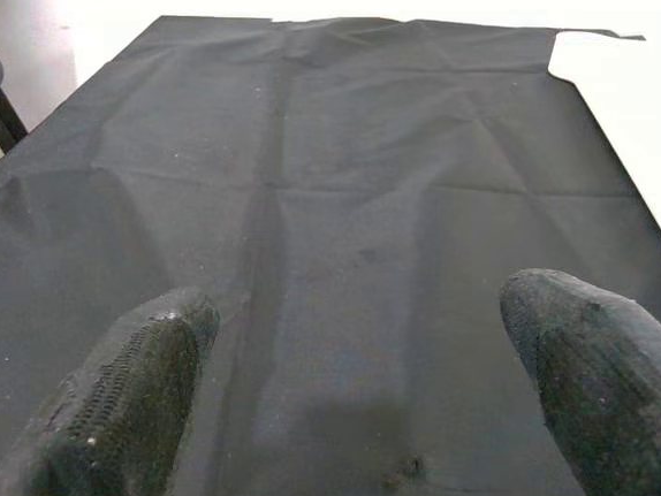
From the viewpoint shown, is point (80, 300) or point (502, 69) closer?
point (80, 300)

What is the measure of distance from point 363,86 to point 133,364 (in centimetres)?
41.4

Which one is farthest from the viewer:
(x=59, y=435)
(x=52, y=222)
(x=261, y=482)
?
(x=52, y=222)

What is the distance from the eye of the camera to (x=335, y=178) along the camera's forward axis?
323 mm

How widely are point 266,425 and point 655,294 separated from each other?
211mm

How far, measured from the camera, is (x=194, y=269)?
0.254 metres

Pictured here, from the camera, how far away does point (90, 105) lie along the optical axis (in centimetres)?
40.2

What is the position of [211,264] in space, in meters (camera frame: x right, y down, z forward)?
(-0.066, 0.009, 0.258)

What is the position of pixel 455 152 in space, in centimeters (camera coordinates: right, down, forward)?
(9.4, -7.2, 35.0)

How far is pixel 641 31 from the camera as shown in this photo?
62.5cm

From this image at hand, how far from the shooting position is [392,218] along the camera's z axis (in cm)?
29.0

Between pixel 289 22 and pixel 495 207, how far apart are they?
424 mm

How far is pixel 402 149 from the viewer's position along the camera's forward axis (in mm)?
353

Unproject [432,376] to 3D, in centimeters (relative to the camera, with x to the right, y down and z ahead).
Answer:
(4.5, 5.7, 20.6)

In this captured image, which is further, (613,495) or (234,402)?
(234,402)

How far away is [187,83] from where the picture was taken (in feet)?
1.450

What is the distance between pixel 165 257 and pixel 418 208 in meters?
0.156

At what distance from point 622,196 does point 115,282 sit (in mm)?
319

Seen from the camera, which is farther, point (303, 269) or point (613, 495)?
point (303, 269)

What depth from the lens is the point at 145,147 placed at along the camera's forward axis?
35.0 centimetres

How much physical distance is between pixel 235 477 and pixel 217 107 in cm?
31.8

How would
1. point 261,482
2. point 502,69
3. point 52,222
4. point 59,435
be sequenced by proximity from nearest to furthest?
point 59,435
point 261,482
point 52,222
point 502,69

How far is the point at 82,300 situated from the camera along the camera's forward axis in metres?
0.236
